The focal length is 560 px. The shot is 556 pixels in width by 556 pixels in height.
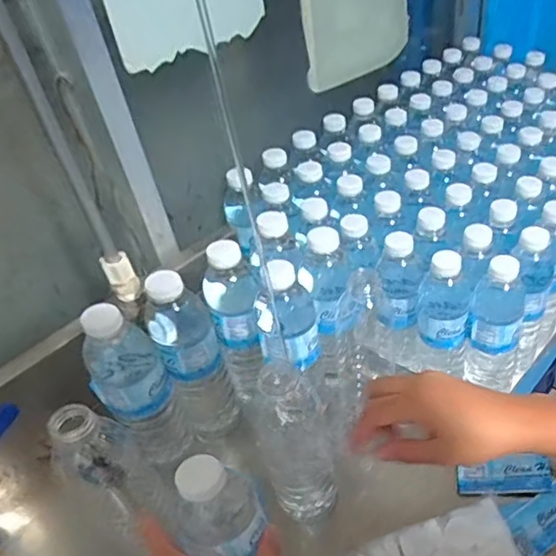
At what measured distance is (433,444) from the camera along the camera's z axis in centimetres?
38.8

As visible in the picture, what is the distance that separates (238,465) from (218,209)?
1.164ft

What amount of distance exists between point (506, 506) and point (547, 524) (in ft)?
0.146

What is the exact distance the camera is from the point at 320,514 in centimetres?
54.2

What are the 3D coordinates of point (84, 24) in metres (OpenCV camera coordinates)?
(-0.170, -0.227, 0.645)

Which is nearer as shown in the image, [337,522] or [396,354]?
[337,522]

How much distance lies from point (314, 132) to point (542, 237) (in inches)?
14.97

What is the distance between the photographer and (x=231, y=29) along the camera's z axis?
772 mm

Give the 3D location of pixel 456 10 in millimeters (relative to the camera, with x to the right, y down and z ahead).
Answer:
(385, -541, 1244)

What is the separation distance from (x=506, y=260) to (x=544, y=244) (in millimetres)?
61

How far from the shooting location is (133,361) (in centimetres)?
55.1

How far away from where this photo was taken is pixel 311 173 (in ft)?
2.503

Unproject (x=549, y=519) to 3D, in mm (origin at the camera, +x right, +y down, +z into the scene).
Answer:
(271, 240, 486)

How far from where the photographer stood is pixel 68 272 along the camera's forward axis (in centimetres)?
76.6

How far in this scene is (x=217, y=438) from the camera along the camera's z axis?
64.4 centimetres

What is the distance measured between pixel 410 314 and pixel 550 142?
0.410m

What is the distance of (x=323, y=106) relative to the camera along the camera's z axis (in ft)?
2.952

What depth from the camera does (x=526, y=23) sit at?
135.7 centimetres

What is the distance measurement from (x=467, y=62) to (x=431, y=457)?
2.939 ft
